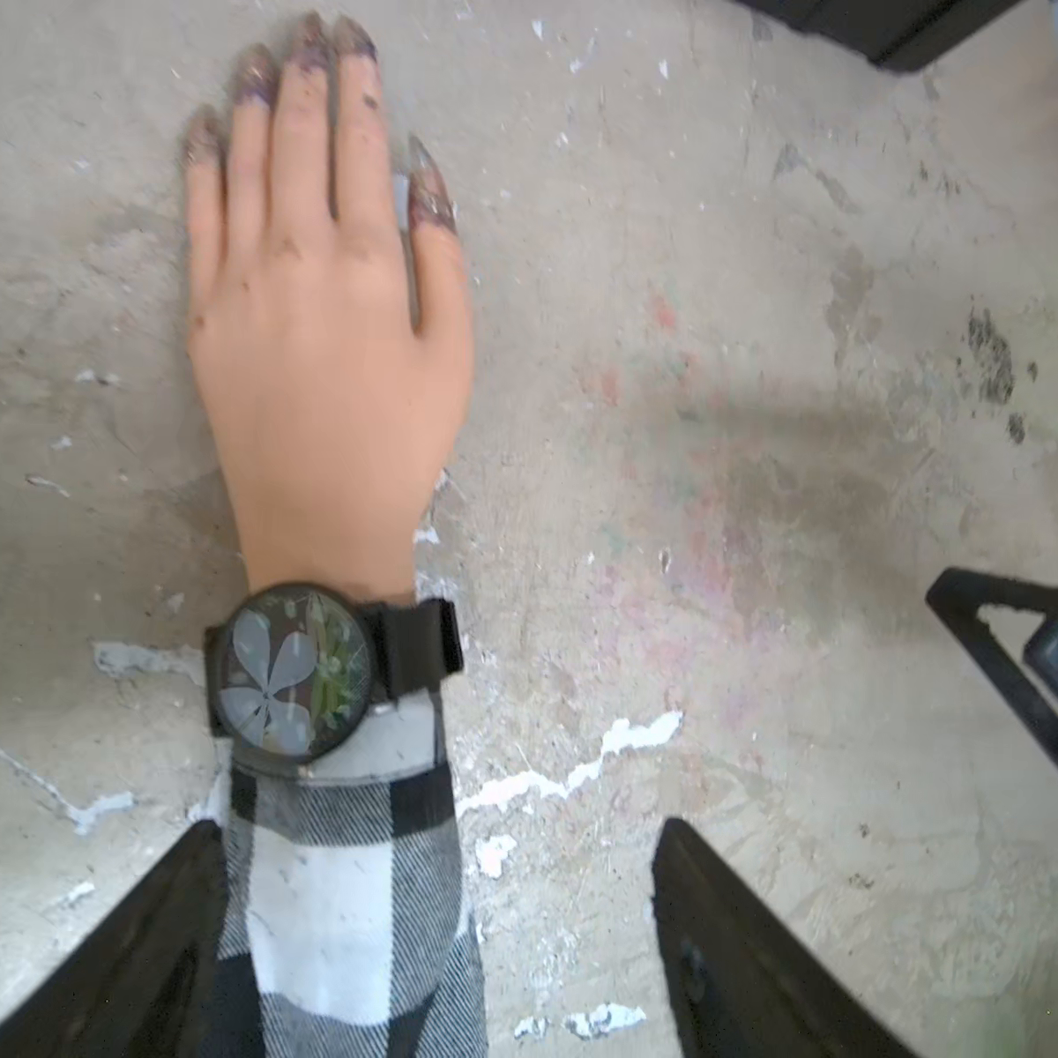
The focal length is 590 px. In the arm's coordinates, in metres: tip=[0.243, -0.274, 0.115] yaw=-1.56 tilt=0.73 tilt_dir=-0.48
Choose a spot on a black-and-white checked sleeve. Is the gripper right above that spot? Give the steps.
Black-and-white checked sleeve: at (349, 877)
Spot straight below the gripper: (357, 774)
Error right in the picture ~ 0.000 m
Error up in the picture ~ -0.023 m
Picture right, in the arm's axes = (cos(yaw), sin(yaw)) = (cos(-1.56), sin(-1.56)) = (0.011, -1.000)
Picture up, in the arm's axes = (-sin(yaw), cos(yaw)) = (1.000, 0.011)
Move = error right * picture right + error up * picture up = 0.000 * (0.011, -1.000) + (-0.023) * (1.000, 0.011) = (-0.023, 0.000) m
Target = tip + move = (0.243, -0.274) + (-0.023, 0.000) = (0.220, -0.274) m
Length of the move = sqrt((-0.023)**2 + 0.000**2) = 0.023 m
Lined up (within 0.02 m)? 0.023 >= 0.02, so no
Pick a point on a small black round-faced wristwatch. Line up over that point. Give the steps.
Small black round-faced wristwatch: at (293, 681)
Spot straight below the gripper: (357, 774)
Error right in the picture ~ -0.017 m
Error up in the picture ~ 0.022 m
Picture right, in the arm's axes = (cos(yaw), sin(yaw)) = (cos(-1.56), sin(-1.56)) = (0.011, -1.000)
Picture up, in the arm's axes = (-sin(yaw), cos(yaw)) = (1.000, 0.011)
Move = error right * picture right + error up * picture up = -0.017 * (0.011, -1.000) + 0.022 * (1.000, 0.011) = (0.022, 0.017) m
Target = tip + move = (0.243, -0.274) + (0.022, 0.017) = (0.265, -0.257) m
Length of the move = sqrt(0.022**2 + 0.017**2) = 0.028 m
Lined up before moving (within 0.02 m)? 0.028 >= 0.02, so no
